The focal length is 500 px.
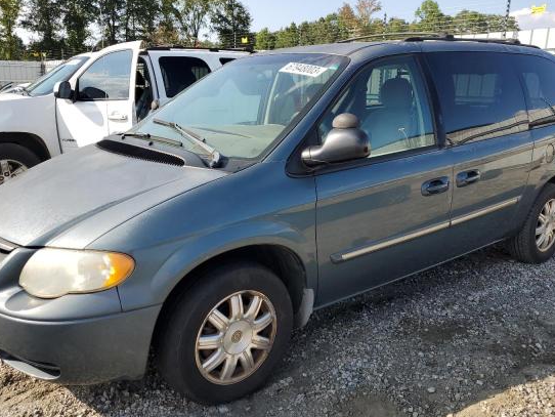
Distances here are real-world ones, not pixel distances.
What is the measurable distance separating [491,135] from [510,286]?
1.27m

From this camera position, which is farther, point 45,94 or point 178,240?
point 45,94

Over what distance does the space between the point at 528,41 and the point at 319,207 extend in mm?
17789

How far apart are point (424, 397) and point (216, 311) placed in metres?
1.22

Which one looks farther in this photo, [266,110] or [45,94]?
[45,94]

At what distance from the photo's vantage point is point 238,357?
2.54 metres

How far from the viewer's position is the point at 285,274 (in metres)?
2.78

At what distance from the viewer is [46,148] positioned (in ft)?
20.1

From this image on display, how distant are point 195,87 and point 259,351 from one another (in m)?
2.01

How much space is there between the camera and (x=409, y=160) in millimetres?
3109

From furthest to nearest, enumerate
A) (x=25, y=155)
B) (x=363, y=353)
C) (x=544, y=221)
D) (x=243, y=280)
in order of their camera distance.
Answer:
(x=25, y=155) > (x=544, y=221) > (x=363, y=353) > (x=243, y=280)

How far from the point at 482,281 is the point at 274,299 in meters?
2.31

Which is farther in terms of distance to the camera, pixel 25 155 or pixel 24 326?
pixel 25 155

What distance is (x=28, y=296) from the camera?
6.97 ft

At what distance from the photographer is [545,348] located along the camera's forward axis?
3156 millimetres

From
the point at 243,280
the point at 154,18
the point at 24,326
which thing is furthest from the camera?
the point at 154,18

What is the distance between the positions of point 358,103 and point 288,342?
4.71 feet

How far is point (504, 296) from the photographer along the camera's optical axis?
3873mm

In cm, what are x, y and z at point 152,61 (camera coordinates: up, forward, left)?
(179, 616, 154)

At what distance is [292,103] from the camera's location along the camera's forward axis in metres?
2.93

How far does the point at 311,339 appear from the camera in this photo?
10.5 feet

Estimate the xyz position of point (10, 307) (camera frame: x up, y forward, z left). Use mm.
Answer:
(-422, 2106, 1132)

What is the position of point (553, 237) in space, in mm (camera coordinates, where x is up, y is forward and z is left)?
(-262, 4579, -2513)
